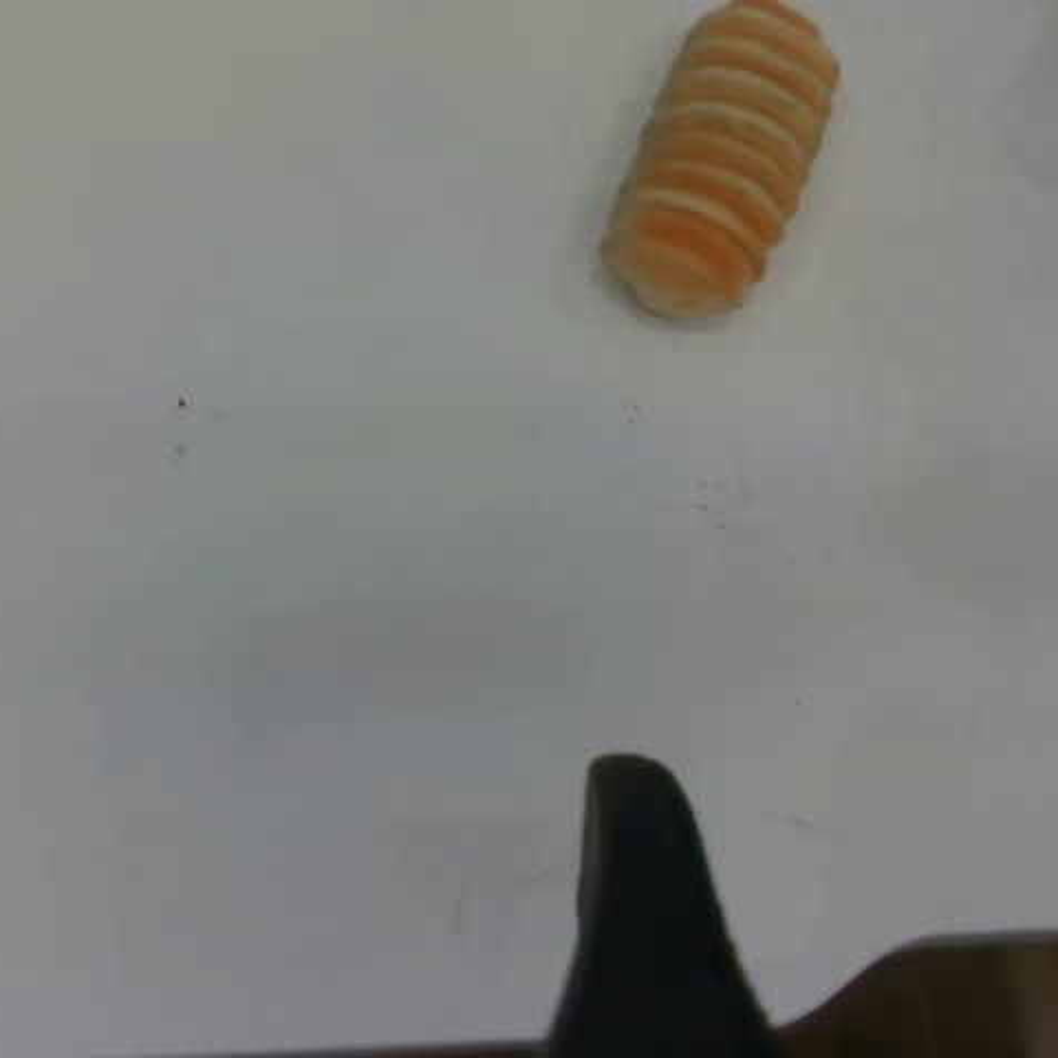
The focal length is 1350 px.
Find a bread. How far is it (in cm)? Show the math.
Pixel: (708, 199)
Opposite edges: (647, 129), (799, 188)
Apparent size = √((799 - 647)² + (188 - 129)²) = 163 px
Real size ≈ 6.1 cm
Depth = focal length × real size / apparent size = 1350 × 6.1 / 163 = 50.5 cm
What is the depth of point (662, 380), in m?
0.499
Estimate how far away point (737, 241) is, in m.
0.486
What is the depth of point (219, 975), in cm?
40.9
